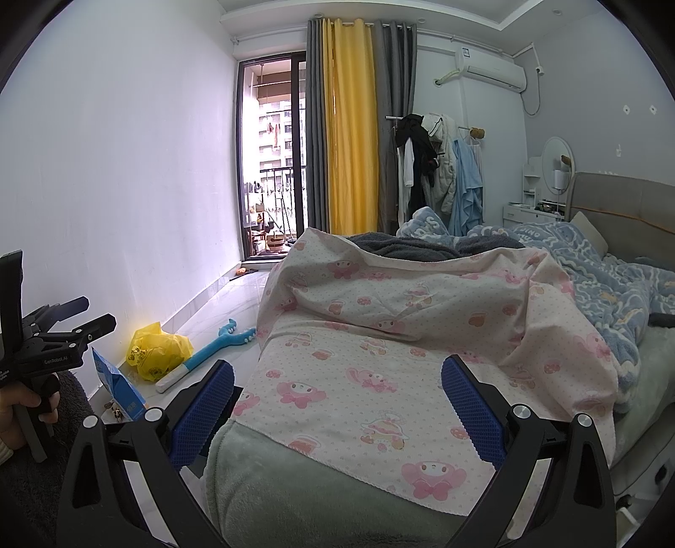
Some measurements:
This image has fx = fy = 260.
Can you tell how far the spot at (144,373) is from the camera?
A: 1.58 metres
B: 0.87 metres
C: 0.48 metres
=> B: 0.87 metres
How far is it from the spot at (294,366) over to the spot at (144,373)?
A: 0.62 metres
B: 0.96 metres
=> B: 0.96 metres
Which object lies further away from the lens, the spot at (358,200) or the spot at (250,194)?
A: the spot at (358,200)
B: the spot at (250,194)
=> B: the spot at (250,194)
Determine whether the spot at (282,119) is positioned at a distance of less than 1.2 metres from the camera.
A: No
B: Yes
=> A: No
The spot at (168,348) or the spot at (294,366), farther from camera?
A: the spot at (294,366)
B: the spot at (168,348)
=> B: the spot at (168,348)
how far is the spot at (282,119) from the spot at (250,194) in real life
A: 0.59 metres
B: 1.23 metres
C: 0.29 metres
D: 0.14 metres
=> B: 1.23 metres
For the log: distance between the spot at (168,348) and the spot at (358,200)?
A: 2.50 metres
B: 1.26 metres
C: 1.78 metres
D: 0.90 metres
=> C: 1.78 metres
